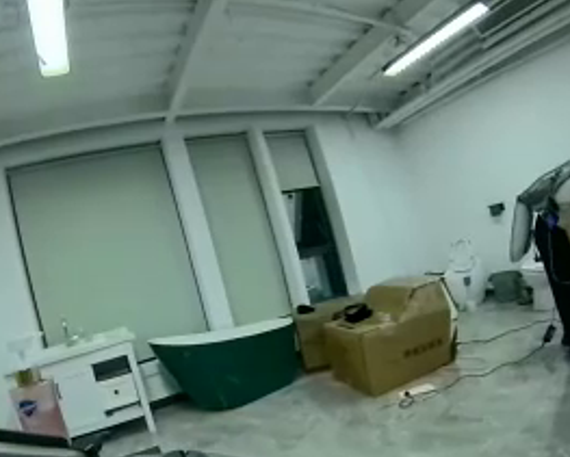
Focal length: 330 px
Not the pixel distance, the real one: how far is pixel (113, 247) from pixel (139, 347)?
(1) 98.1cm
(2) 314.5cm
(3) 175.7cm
1
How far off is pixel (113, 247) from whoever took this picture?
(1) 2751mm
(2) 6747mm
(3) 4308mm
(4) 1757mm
1
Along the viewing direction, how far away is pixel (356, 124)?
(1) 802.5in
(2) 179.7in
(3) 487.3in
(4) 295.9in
2
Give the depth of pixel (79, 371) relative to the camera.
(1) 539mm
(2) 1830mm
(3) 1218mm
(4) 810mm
2
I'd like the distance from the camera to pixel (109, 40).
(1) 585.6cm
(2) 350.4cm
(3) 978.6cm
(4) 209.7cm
4
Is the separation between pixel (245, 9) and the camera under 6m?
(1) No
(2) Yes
2
